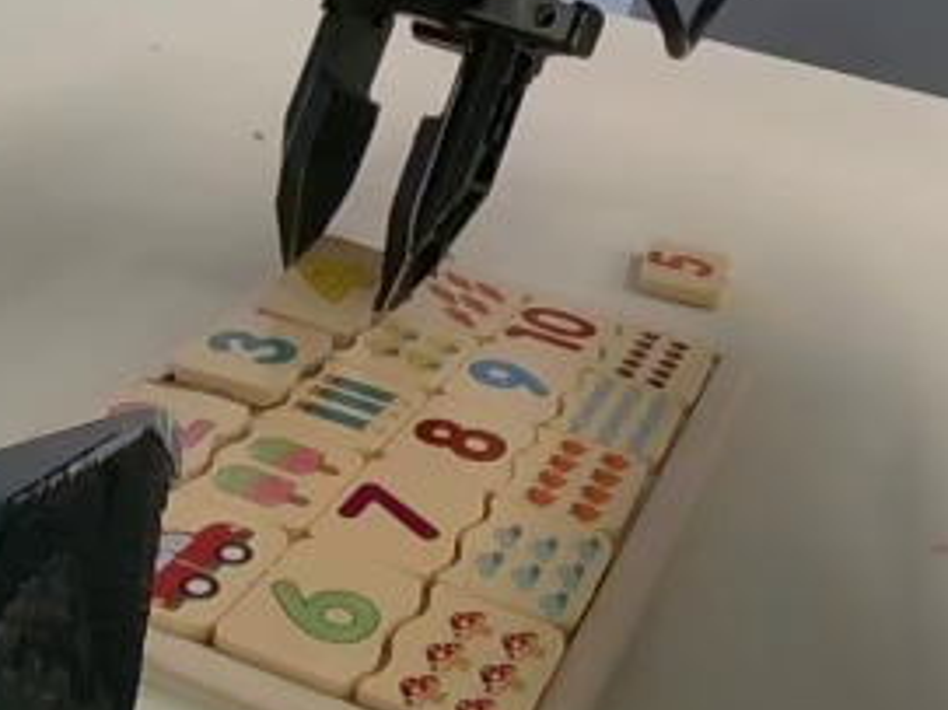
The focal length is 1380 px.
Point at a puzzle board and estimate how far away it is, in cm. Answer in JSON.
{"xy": [428, 508], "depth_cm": 28.5}
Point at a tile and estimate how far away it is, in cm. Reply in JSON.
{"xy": [320, 613], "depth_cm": 24.8}
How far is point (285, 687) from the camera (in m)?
0.231
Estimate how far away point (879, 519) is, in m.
0.322
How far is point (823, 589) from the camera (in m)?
0.291
